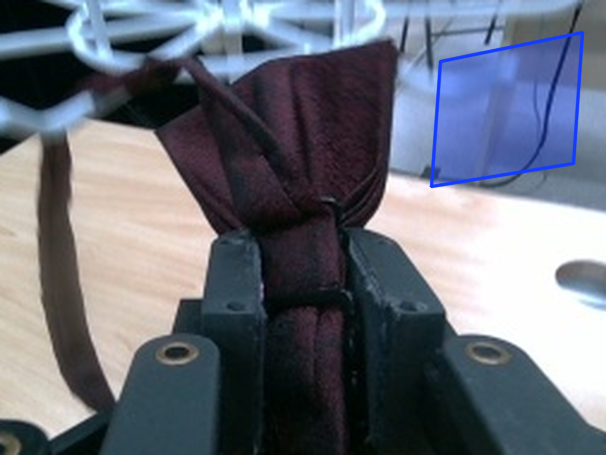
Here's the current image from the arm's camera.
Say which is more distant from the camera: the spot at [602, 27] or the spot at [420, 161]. the spot at [420, 161]
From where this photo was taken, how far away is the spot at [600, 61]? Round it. 4 feet
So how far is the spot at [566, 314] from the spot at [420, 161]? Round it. 5 feet
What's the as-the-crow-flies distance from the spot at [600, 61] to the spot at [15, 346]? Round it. 5 feet
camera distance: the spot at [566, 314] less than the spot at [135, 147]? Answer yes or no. yes
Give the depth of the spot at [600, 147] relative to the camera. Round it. 6 feet
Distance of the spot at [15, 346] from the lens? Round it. 1 foot
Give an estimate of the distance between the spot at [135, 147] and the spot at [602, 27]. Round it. 4 feet
